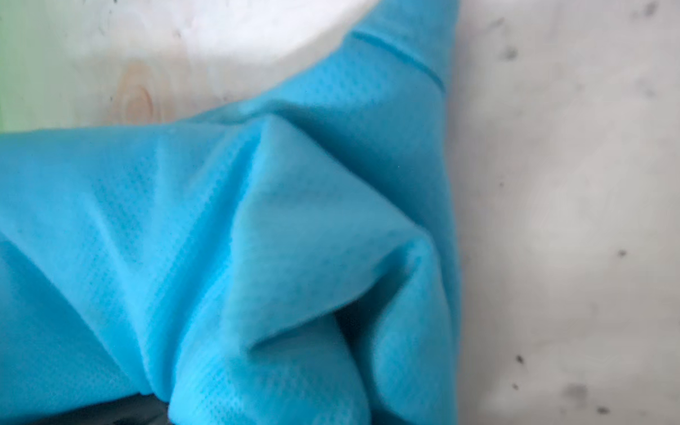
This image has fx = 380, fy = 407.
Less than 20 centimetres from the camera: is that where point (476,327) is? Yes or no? yes
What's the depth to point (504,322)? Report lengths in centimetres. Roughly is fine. 7 centimetres
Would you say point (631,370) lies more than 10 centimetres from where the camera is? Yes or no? no
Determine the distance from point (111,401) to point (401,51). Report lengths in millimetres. 128 millimetres
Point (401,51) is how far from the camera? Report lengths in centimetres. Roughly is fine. 7 centimetres
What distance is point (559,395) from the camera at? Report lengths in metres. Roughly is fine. 0.06 metres
